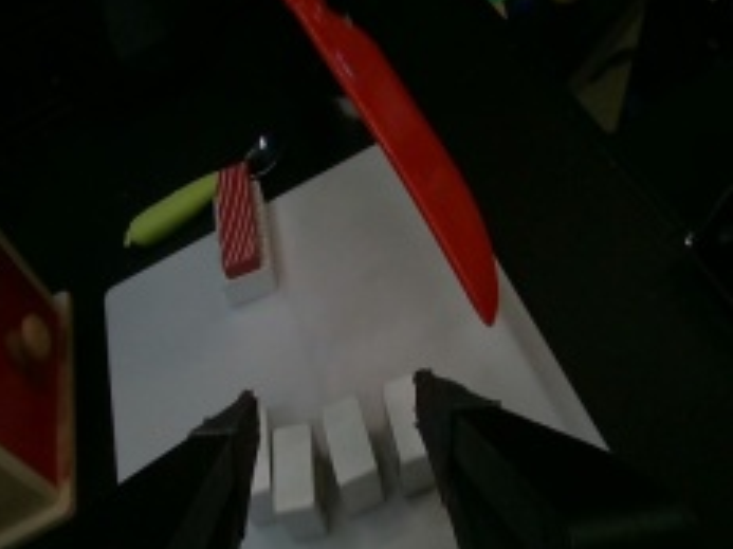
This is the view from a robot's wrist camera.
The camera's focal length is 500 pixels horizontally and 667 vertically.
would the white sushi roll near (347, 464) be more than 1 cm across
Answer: Yep.
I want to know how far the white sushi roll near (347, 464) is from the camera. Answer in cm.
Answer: 25.4
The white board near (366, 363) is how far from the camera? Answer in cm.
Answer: 32.2
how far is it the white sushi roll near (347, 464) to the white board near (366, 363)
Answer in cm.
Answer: 7.8
